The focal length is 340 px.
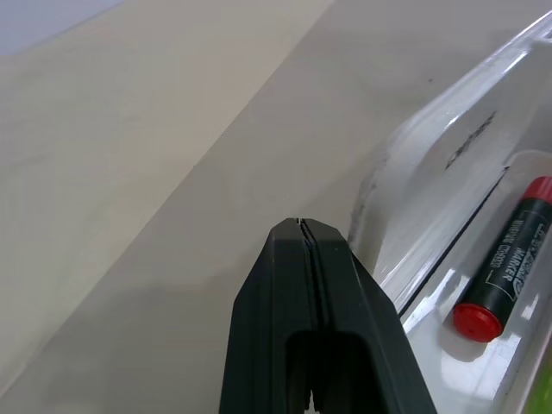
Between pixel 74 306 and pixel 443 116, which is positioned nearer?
pixel 443 116

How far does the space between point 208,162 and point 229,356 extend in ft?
0.690

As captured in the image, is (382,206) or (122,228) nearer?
(382,206)

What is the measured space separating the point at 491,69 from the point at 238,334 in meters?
0.118

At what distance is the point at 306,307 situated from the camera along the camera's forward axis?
0.196 ft

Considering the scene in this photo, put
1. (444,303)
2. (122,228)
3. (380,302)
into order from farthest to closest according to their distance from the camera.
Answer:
(122,228) > (444,303) > (380,302)

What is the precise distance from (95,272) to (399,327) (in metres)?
0.192

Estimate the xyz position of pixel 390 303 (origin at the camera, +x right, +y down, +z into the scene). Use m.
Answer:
(0.023, 0.018, 0.067)

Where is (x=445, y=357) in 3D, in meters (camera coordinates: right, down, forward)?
(0.076, 0.066, 0.150)

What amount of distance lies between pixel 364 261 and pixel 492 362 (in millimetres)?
109

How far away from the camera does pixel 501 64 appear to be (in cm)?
11.8

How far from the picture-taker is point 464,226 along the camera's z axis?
0.180 m

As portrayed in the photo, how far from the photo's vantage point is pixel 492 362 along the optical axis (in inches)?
5.85

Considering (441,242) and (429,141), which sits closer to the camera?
(429,141)

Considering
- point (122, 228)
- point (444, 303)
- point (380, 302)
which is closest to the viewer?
point (380, 302)

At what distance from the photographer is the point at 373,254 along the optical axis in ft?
0.286

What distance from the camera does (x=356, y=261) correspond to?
0.240 feet

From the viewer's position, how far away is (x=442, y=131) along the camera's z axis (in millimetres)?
82

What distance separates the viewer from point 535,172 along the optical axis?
0.202 m

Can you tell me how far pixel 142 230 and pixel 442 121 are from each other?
190 millimetres

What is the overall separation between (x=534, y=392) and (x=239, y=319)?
14.7 cm

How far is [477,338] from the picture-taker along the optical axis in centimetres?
15.1

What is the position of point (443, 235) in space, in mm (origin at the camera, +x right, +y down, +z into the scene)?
(88, 14, 177)
